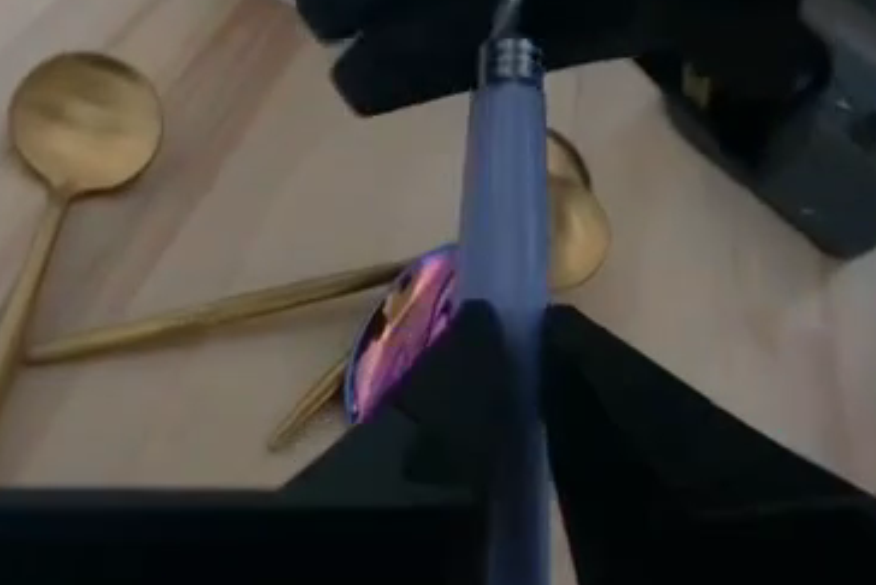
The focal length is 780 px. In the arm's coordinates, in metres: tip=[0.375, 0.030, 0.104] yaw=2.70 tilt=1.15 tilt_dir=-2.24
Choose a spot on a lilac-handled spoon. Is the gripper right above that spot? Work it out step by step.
Lilac-handled spoon: at (504, 225)
Going straight down, the gripper lands at: (295, 581)
Gap right in the picture ≈ -0.005 m (measured in the arm's xy plane; from this camera angle, the point appears right of the landing spot)
Gap up in the picture ≈ 0.016 m
Picture right, in the arm's axes = (cos(yaw), sin(yaw)) = (cos(2.70), sin(2.70)) = (-0.904, 0.427)
Picture up, in the arm's axes = (-sin(yaw), cos(yaw)) = (-0.427, -0.904)
Move = gap right × picture right + gap up × picture up = -0.005 × (-0.904, 0.427) + 0.016 × (-0.427, -0.904) = (-0.002, -0.017) m
Goal = tip + move = (0.375, 0.030) + (-0.002, -0.017) = (0.373, 0.013) m
Distance to move = √((-0.002)² + (-0.017)²) = 0.017 m
Lined up (within 0.02 m)? 0.017 < 0.02, so yes
